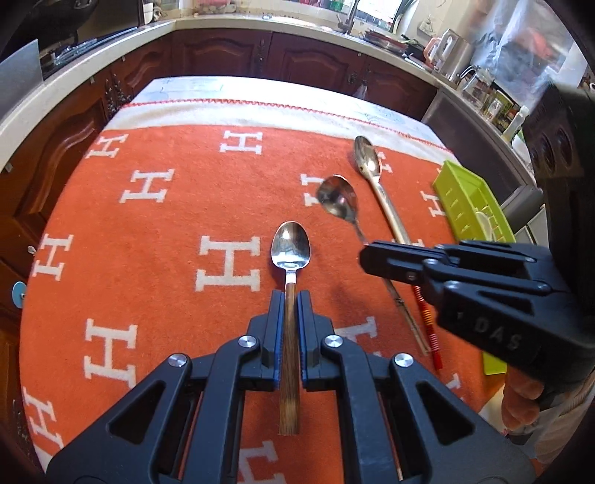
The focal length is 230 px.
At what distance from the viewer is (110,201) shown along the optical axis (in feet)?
0.542

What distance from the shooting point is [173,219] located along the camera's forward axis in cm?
17.4

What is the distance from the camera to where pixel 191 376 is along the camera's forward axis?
0.209 ft

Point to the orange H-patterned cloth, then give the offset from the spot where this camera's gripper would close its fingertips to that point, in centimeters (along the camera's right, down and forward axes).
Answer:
(156, 223), offset (-11.3, -4.4, 3.7)

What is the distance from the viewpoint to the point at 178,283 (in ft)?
0.484

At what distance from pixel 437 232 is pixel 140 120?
0.419 metres

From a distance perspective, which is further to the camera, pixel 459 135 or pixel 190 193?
pixel 459 135

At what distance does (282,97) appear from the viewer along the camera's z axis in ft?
1.131

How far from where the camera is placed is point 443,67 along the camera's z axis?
714mm

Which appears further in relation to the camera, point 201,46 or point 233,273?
point 201,46

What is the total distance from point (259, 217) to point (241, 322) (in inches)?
3.52

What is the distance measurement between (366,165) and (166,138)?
0.242 meters

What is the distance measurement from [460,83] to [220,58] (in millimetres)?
1107

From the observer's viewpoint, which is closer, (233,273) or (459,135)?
(233,273)

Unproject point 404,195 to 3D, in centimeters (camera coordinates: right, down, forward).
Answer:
(14.3, -5.0, 26.4)

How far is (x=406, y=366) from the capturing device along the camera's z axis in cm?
6.2

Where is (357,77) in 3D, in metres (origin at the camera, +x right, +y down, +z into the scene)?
(0.263, -0.630, 0.735)

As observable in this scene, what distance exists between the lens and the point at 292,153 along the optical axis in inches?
9.96

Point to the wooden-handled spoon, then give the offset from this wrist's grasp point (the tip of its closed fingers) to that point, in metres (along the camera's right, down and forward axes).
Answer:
[291,250], offset (0.000, -0.023, 0.034)
